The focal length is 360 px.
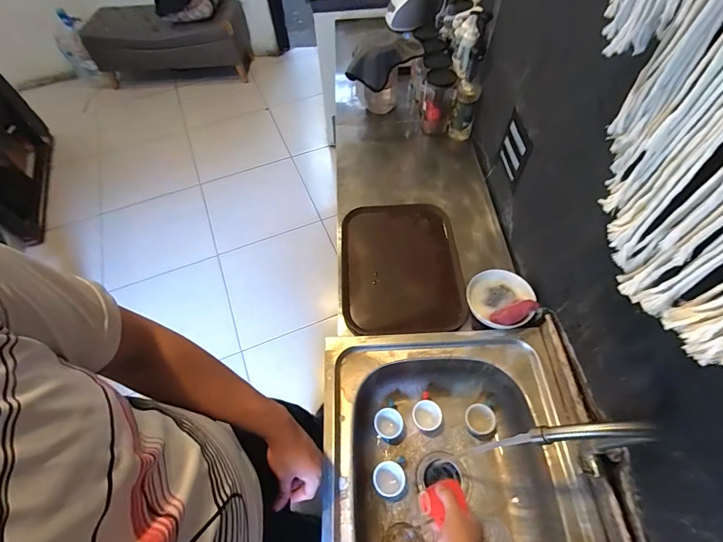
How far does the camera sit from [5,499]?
7.24 inches

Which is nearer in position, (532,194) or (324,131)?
(532,194)

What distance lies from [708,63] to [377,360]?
0.67m

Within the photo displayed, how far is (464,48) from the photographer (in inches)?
43.08

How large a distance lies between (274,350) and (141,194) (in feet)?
4.48

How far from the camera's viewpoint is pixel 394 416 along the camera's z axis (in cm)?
79.5

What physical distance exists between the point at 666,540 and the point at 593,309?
337 mm

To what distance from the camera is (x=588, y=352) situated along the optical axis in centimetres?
65.1

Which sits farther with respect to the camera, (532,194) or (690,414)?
(532,194)

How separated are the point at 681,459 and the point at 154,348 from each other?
26.10 inches

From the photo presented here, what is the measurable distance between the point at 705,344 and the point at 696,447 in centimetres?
18.9

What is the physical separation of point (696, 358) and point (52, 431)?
1.737 ft

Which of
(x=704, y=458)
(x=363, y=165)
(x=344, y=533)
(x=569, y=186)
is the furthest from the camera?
(x=363, y=165)

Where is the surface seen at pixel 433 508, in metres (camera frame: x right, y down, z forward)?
(0.116, 0.384, 0.576)

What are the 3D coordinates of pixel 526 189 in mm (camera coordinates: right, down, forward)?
(393, -196, 862)

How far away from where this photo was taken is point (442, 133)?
1.19m

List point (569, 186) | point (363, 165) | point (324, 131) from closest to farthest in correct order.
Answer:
point (569, 186)
point (363, 165)
point (324, 131)

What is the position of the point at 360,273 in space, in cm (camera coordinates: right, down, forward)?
(-0.4, 0.5, 92.9)

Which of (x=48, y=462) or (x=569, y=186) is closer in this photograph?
(x=48, y=462)

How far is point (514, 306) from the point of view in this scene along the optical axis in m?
0.80

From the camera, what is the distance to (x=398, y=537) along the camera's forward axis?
712 millimetres

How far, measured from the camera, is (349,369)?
78.4cm

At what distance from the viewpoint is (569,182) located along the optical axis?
2.367ft
